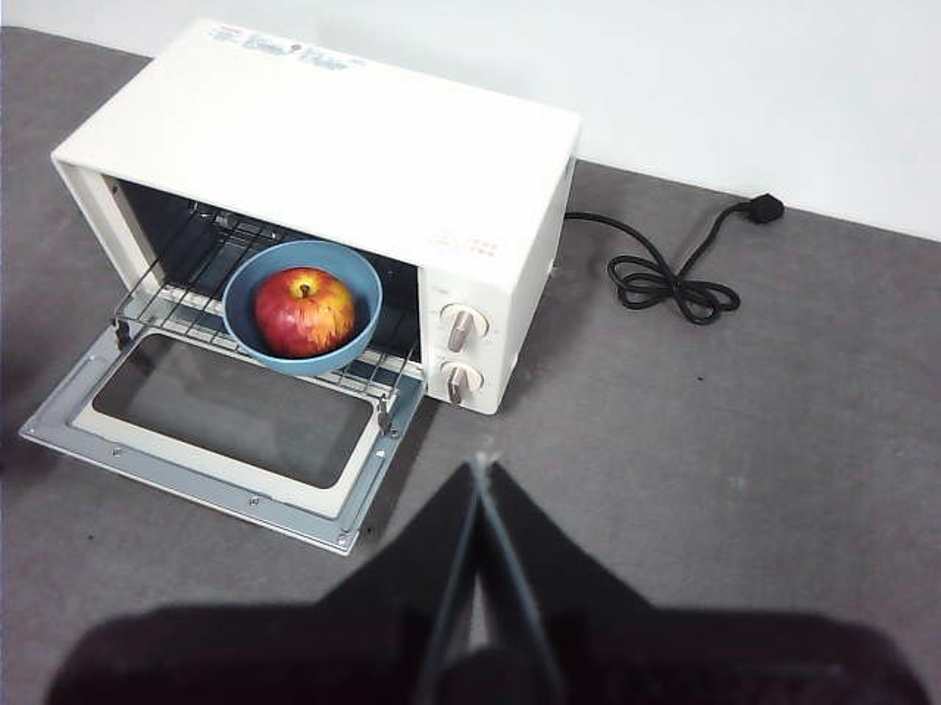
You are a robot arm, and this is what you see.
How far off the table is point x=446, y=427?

0.0 inches

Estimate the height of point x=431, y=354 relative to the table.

3.9 inches

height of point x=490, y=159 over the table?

8.1 inches

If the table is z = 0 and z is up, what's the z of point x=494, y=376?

3.5 inches

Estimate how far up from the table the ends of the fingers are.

16.4 inches

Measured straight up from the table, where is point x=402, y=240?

8.1 inches

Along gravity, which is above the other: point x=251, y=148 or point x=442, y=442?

point x=251, y=148

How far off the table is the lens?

21.3 inches

